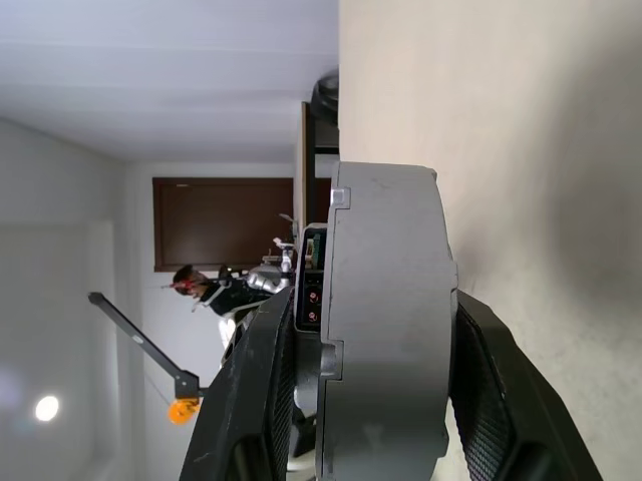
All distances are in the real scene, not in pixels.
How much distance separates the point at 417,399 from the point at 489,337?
0.018 meters

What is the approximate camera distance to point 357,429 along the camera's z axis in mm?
75

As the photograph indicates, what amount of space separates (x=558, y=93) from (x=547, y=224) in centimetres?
5.2

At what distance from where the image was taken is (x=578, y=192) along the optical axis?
14.5 centimetres

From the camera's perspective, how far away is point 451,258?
8.0 cm

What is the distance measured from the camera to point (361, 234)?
83 millimetres

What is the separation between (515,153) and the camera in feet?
0.598

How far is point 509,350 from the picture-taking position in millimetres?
71

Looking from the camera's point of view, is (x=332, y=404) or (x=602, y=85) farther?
(x=602, y=85)

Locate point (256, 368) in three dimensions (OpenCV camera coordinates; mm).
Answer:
(-11, 22, 68)

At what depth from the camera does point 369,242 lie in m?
0.082

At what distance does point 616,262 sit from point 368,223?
0.316 ft

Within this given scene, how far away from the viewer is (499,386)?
0.217 ft

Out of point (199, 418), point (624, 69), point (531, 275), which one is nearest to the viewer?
point (199, 418)

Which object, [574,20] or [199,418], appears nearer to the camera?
[199,418]

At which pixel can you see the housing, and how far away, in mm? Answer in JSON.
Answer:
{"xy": [386, 302], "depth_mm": 76}

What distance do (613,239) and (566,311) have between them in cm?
3.3

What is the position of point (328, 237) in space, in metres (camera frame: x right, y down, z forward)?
(0.002, 0.000, 0.081)
